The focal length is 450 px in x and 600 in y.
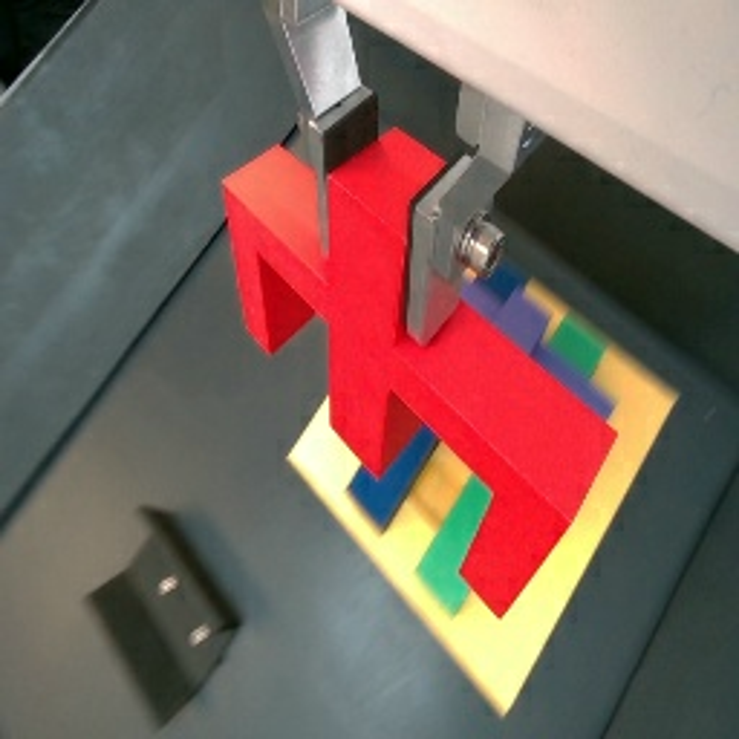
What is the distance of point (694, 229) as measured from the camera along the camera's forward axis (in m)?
0.345

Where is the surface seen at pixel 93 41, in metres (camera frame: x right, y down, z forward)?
(-0.281, -0.257, 0.467)

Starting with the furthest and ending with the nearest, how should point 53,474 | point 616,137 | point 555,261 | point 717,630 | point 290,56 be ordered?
point 53,474
point 555,261
point 717,630
point 290,56
point 616,137

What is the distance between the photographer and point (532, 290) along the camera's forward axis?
448 mm

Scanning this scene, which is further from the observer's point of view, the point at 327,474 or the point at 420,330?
the point at 327,474

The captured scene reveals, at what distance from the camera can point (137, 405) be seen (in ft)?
1.654

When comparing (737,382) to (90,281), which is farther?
(90,281)

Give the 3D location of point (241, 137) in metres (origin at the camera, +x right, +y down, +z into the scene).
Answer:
(-0.144, -0.208, 0.536)

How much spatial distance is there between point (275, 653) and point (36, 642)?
25.5 centimetres

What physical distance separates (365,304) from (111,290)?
0.460 meters

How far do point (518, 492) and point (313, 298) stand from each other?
8.5 cm

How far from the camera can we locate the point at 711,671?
326 millimetres

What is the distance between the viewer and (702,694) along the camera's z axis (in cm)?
32.3

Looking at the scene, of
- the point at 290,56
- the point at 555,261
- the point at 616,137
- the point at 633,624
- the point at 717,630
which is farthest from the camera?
the point at 555,261

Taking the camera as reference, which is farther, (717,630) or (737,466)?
(737,466)

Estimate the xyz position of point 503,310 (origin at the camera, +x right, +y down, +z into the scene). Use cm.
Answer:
(10.4, -3.2, 32.8)

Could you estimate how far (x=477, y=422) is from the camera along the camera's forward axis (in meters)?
0.130

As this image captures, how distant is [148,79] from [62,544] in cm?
39.0

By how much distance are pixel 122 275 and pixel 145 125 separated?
0.419ft

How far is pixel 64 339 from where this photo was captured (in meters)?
0.490

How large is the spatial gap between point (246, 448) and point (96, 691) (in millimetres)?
223

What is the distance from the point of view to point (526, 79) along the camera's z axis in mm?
72

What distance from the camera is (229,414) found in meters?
0.483
